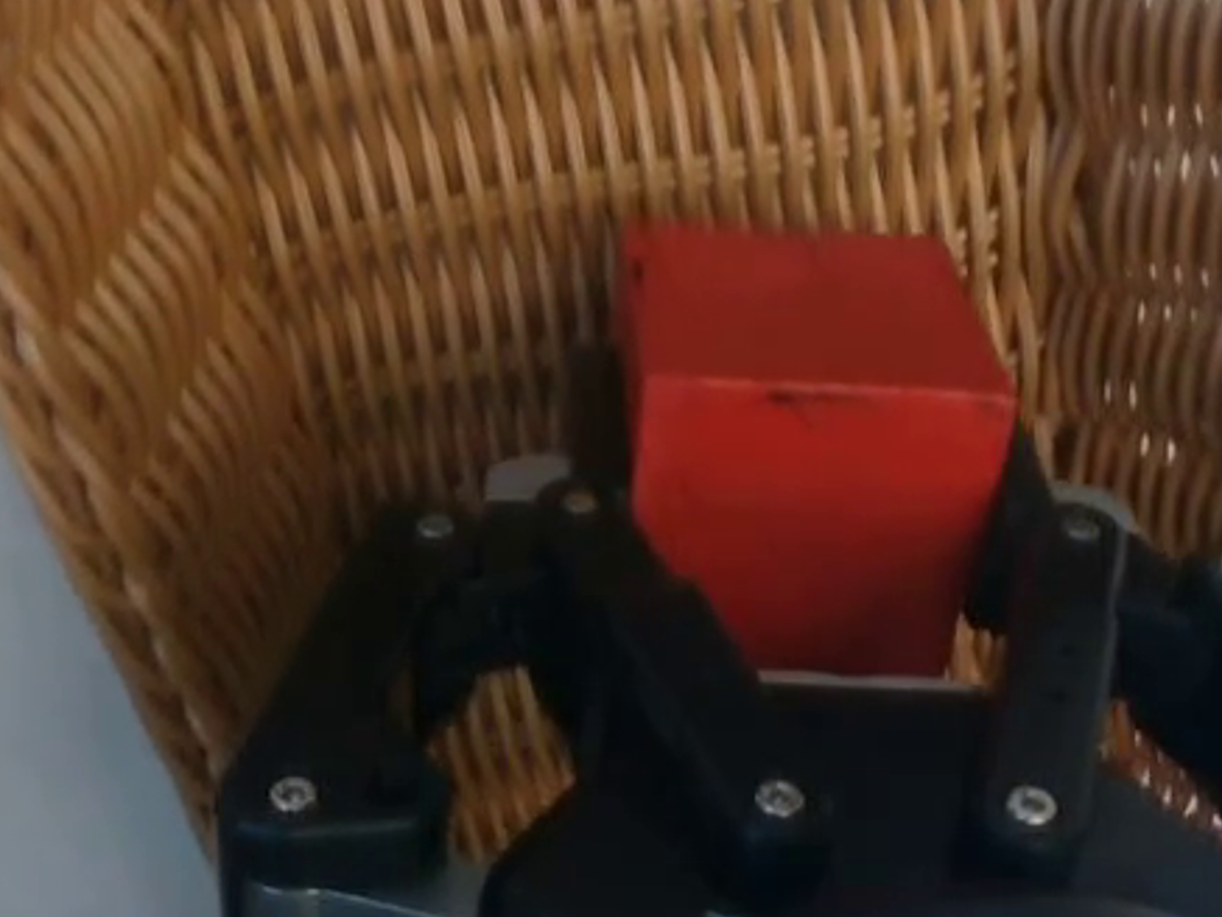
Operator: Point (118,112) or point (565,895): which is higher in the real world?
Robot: Point (565,895).
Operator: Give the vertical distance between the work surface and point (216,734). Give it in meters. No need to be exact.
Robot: 0.07 m.
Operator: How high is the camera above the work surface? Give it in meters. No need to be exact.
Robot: 0.28 m.
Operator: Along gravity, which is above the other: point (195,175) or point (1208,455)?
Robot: Point (1208,455).
